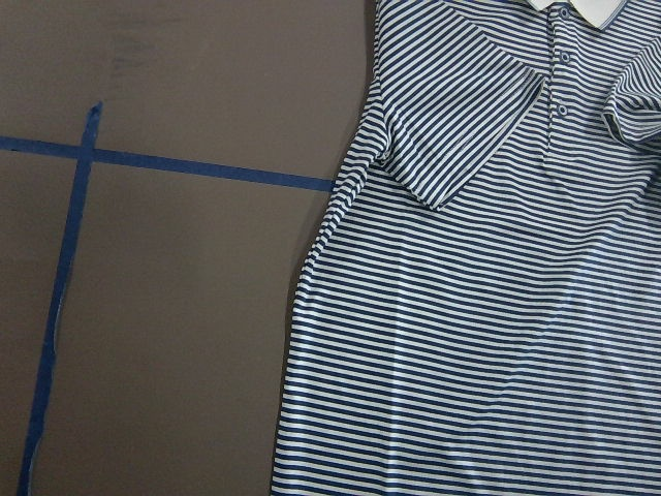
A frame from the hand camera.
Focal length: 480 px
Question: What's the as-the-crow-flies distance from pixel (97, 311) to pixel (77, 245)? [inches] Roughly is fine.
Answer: About 2 inches.

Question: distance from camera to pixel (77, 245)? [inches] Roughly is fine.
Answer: About 13 inches.

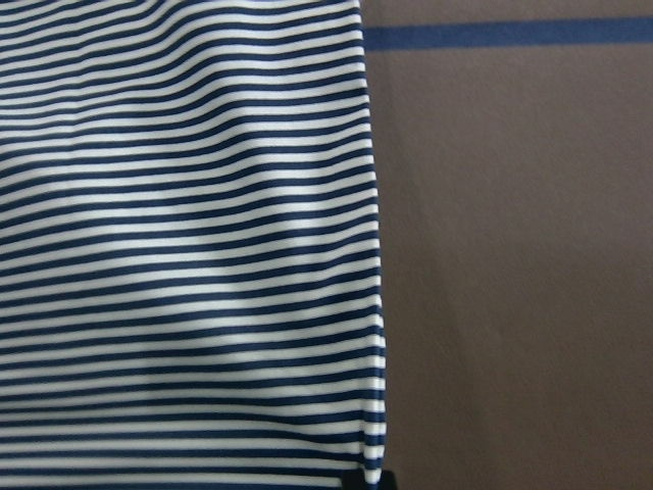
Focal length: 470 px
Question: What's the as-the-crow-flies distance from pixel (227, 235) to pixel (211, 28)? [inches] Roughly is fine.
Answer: About 3 inches.

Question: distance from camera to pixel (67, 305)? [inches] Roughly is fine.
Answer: About 7 inches.

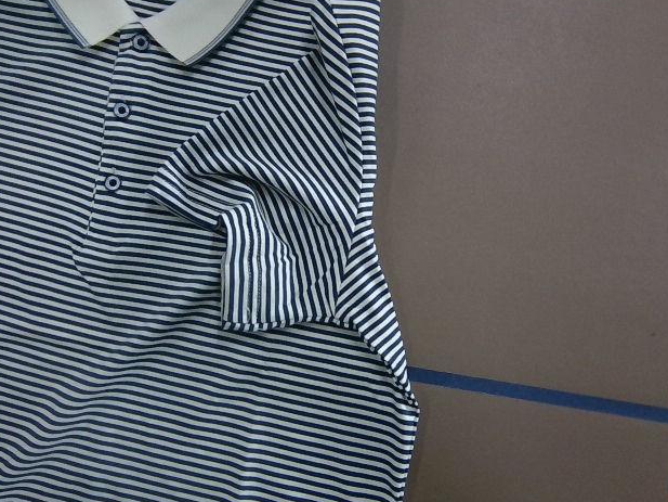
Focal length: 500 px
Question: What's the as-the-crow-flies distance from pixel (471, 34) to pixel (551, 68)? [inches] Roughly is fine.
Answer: About 2 inches.

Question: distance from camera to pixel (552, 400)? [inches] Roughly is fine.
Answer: About 13 inches.

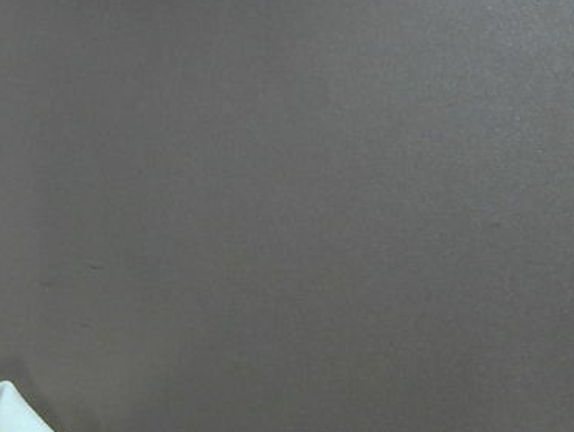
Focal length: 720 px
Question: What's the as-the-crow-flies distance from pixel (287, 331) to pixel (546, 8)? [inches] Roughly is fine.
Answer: About 6 inches.

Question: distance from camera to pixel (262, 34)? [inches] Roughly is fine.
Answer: About 11 inches.

